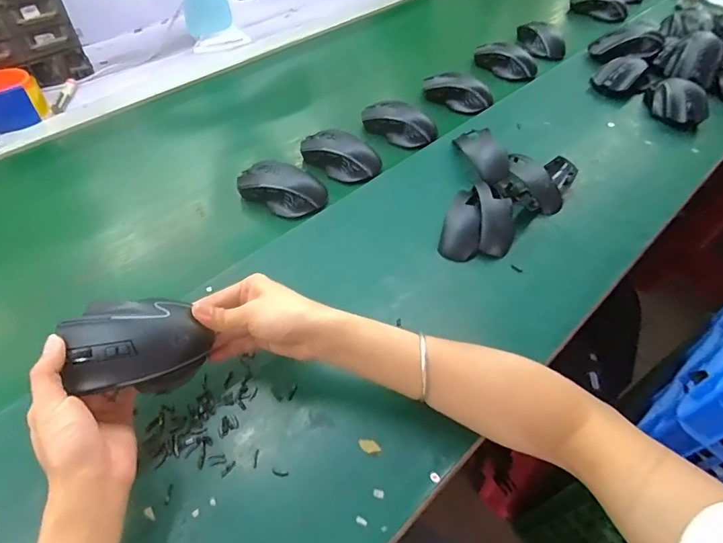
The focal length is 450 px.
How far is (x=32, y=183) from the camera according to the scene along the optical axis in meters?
0.748

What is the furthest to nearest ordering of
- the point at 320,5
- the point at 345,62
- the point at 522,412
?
the point at 320,5 → the point at 345,62 → the point at 522,412

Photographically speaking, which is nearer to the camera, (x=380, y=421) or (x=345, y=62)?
(x=380, y=421)

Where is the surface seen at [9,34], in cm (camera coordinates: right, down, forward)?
(-53.7, -36.1, 63.2)

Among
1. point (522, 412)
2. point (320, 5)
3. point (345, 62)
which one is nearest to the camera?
point (522, 412)

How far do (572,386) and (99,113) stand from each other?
0.755 metres

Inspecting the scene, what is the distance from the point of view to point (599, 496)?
33.7cm

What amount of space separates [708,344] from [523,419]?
55.5cm

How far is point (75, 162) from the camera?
78.2cm

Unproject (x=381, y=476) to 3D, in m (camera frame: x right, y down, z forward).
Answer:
(0.015, 0.165, 0.384)

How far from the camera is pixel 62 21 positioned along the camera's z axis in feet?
2.168

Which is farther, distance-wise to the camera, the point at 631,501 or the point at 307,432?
the point at 307,432

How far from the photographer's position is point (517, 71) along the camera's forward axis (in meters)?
0.792

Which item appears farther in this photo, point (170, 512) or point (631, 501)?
point (170, 512)

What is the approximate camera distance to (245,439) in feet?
1.300

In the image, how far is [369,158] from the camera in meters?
0.600

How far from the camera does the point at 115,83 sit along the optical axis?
0.738 m

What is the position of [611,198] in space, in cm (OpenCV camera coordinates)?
(33.6, -10.1, 61.0)

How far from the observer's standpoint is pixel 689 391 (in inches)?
21.33

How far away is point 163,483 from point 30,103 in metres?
0.606

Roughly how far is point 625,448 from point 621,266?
270mm

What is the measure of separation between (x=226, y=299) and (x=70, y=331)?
0.390ft

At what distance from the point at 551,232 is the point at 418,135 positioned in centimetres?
22.6
